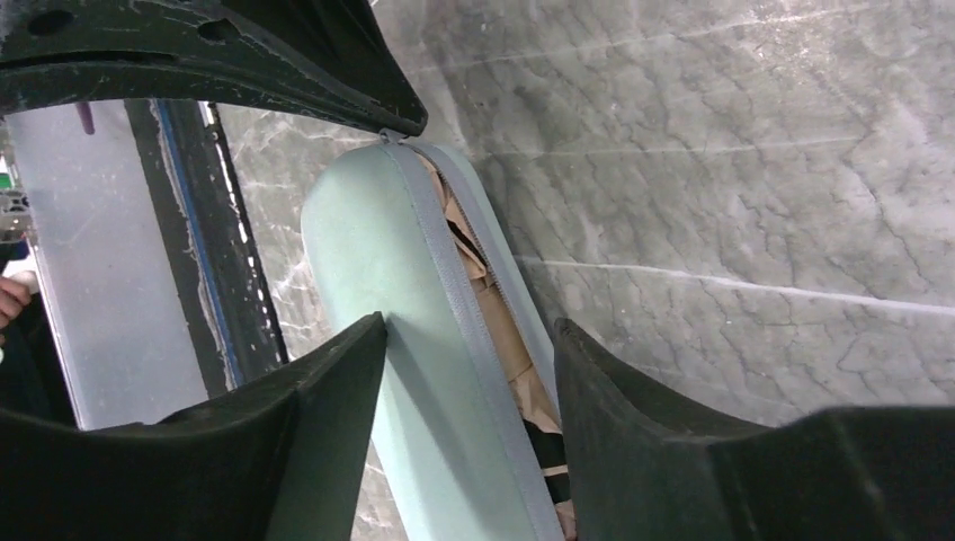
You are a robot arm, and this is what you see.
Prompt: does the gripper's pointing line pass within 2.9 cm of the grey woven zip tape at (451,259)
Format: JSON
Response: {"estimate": true}

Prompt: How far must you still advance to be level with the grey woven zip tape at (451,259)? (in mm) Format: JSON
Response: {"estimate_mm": 14}

